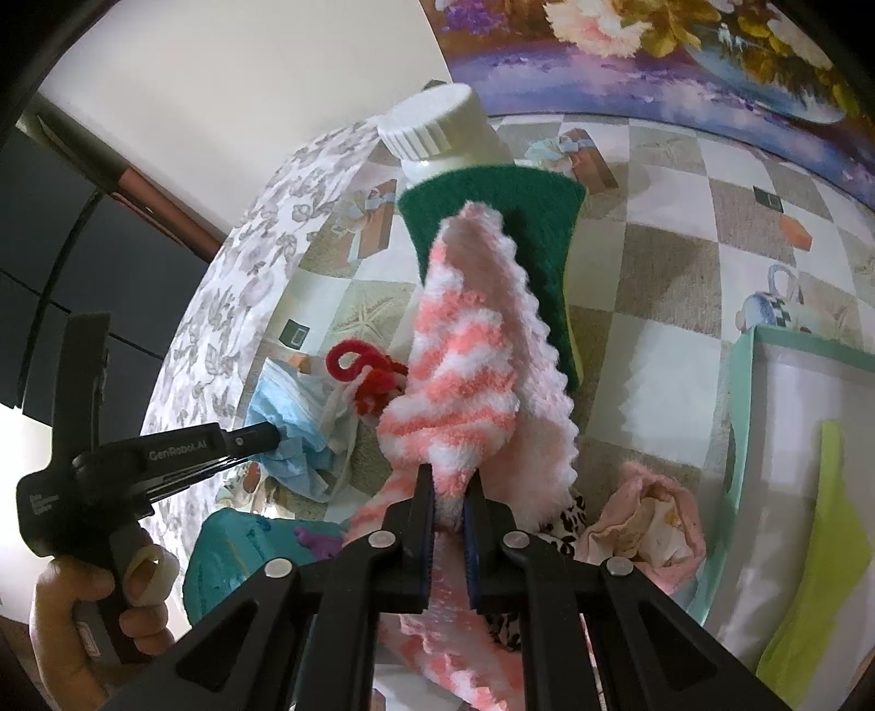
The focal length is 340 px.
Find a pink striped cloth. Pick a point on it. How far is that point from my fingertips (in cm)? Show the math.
Where the fingertips would meet: pixel (445, 478), depth ≈ 12.9 cm
Pink striped cloth: pixel (484, 401), depth ≈ 11.5 cm
Ahead = object depth − fingertip depth = 11.5 − 12.9 = -1.4 cm
Right of the fingertips ≈ 1.3 cm
Down from the fingertips ≈ -3.1 cm
Distance = √(ahead² + right² + down²) = √((-1.4)² + 1.3² + (-3.1)²) = 3.6 cm
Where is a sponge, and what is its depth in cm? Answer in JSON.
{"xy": [539, 203], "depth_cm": 10.3}
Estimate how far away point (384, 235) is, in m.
0.24
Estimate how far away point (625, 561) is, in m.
0.07
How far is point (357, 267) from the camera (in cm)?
24.3
